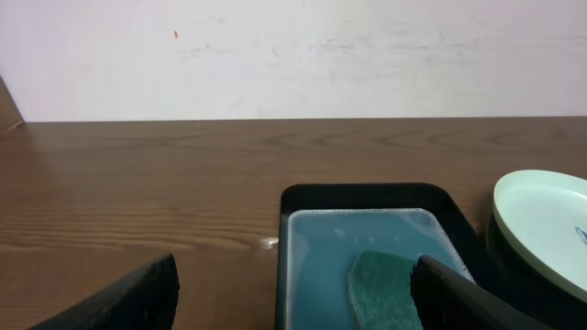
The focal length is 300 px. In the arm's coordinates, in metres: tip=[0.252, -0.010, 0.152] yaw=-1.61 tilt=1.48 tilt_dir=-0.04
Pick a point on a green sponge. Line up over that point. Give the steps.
Green sponge: pixel (383, 307)
Going straight down, the gripper lands: below the image
Error right in the image ≈ 0.069 m
Error up in the image ≈ 0.075 m
Image right, in the arm's axes = (cos(yaw), sin(yaw)) = (cos(-1.61), sin(-1.61)) = (-0.039, -0.999)
Image up, in the arm's axes = (-sin(yaw), cos(yaw)) = (0.999, -0.039)
Move = error right · image right + error up · image up = 0.069 · (-0.039, -0.999) + 0.075 · (0.999, -0.039) = (0.072, -0.072) m
New position = tip + move = (0.252, -0.010) + (0.072, -0.072) = (0.324, -0.082) m
Length of the move = √(0.072² + (-0.072)²) = 0.102 m
Lined up before moving (within 0.02 m)? 0.102 ≥ 0.02, so no
